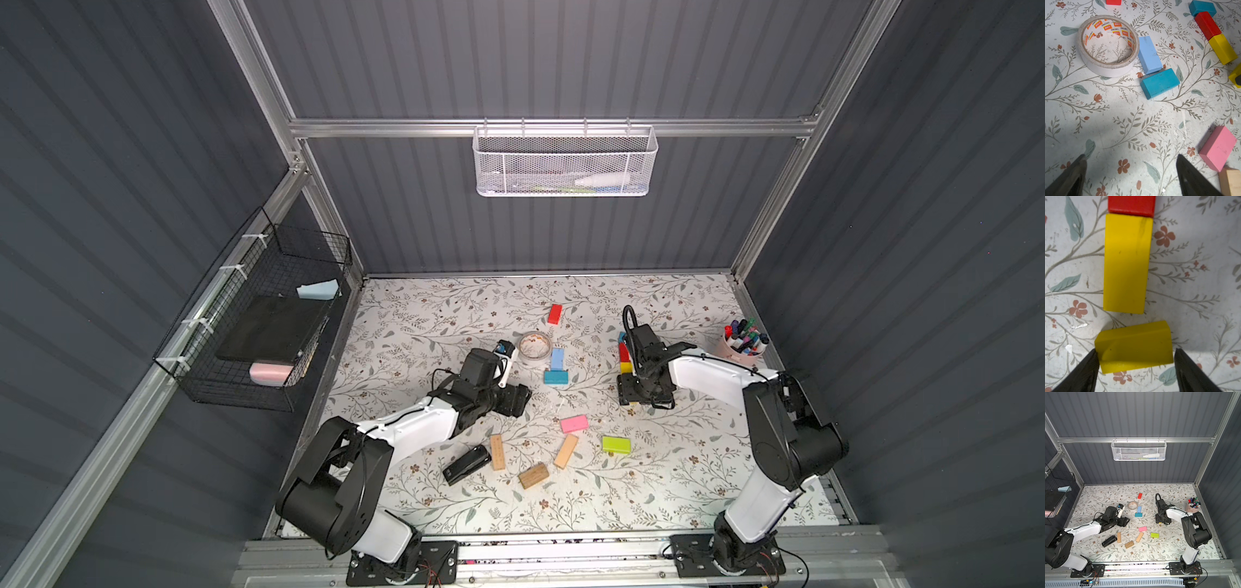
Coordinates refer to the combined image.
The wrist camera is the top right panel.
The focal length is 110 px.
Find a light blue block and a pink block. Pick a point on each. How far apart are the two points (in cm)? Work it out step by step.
Light blue block: pixel (1150, 54), depth ≈ 18.6 cm
Pink block: pixel (1217, 147), depth ≈ 16.3 cm
Gap across the image ≈ 16.8 cm
Depth gap = 18.6 − 16.3 = 2.3 cm
Distance = √(gap across the image² + depth gap²) = √(16.8² + 2.3²) = 17.0 cm
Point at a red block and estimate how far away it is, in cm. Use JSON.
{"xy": [1207, 25], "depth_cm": 24.0}
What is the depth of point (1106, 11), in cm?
21.1
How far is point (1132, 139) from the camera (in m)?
0.155
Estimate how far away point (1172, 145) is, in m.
0.165
